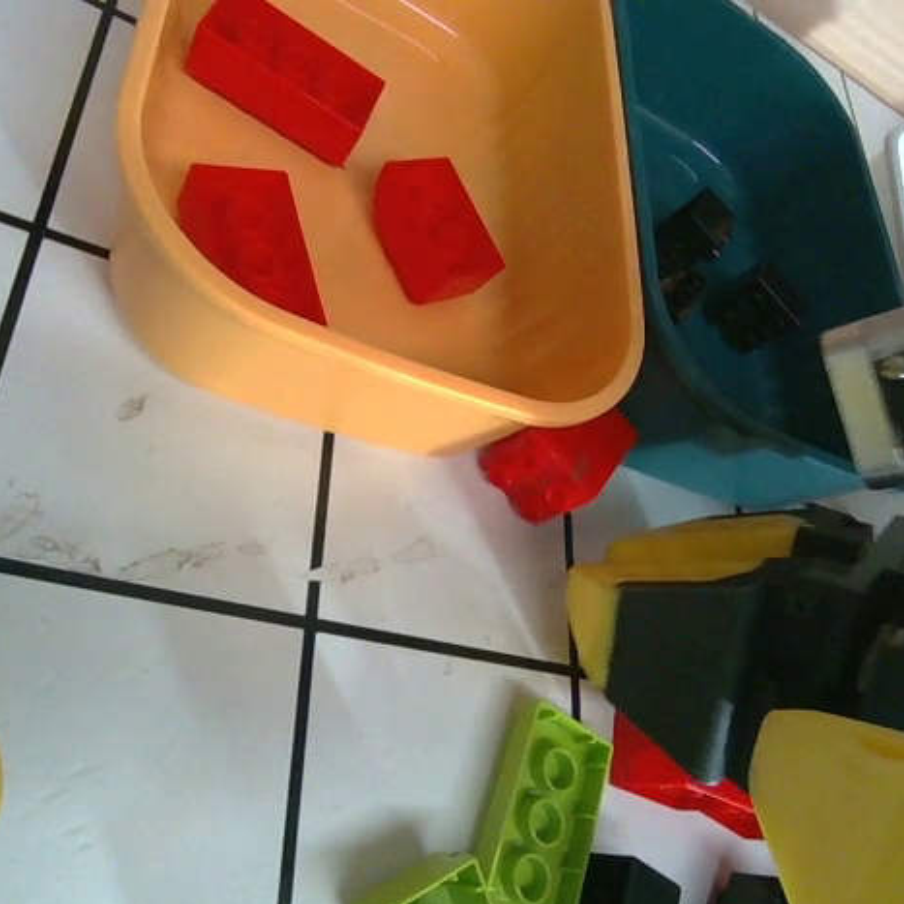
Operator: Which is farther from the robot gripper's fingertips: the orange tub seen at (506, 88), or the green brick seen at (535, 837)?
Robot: The orange tub
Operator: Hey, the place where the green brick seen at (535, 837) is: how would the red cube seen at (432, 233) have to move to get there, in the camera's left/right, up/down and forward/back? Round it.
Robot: Right: 0.03 m, down: 0.19 m, back: 0.05 m
